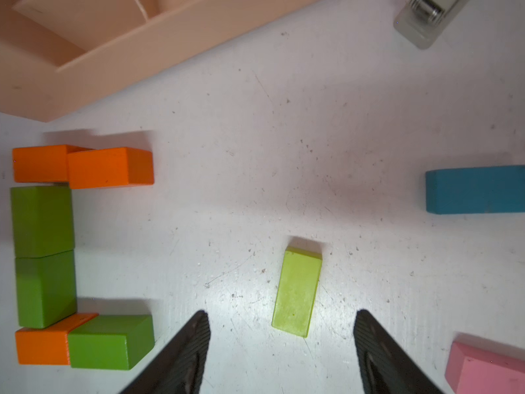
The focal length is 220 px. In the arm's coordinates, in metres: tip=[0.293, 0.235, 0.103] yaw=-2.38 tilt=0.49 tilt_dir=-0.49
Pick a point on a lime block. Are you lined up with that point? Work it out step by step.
Lime block: pixel (297, 293)
Spot straight below the gripper: (303, 266)
Gap right in the picture ≈ -0.004 m
Gap up in the picture ≈ -0.021 m
Picture right, in the arm's axes = (cos(yaw), sin(yaw)) = (cos(-2.38), sin(-2.38)) = (-0.724, -0.690)
Picture up, in the arm's axes = (-sin(yaw), cos(yaw)) = (0.690, -0.724)
Move = gap right × picture right + gap up × picture up = -0.004 × (-0.724, -0.690) + (-0.021) × (0.690, -0.724) = (-0.012, 0.018) m
Target = tip + move = (0.293, 0.235) + (-0.012, 0.018) = (0.281, 0.253) m
Length of the move = √((-0.012)² + 0.018²) = 0.022 m
Lined up (within 0.02 m)? 0.022 ≥ 0.02, so no
